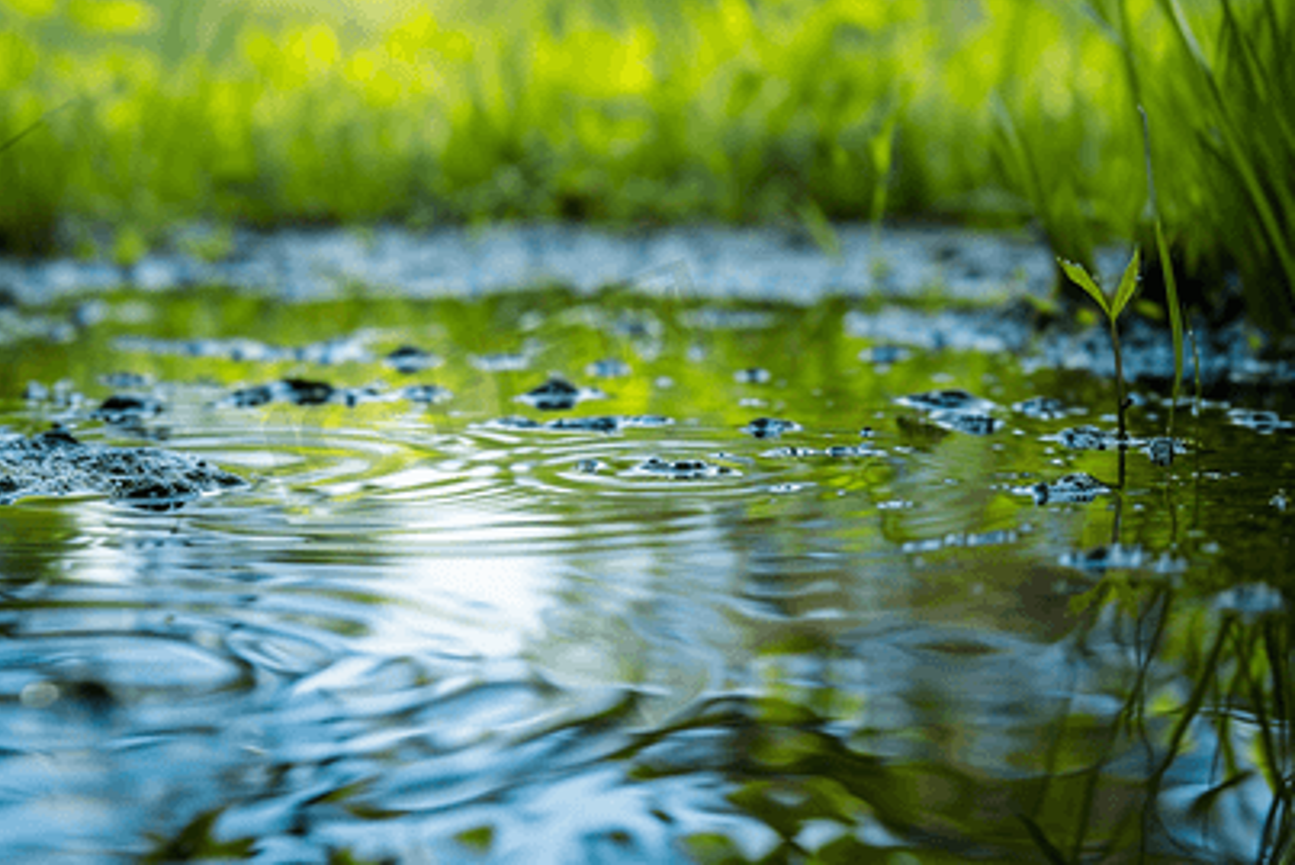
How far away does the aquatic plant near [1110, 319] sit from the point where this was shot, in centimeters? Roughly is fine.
It's roughly 68 centimeters from the lens.

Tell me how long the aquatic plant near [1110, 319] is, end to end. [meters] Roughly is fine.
Roughly 0.06 meters.

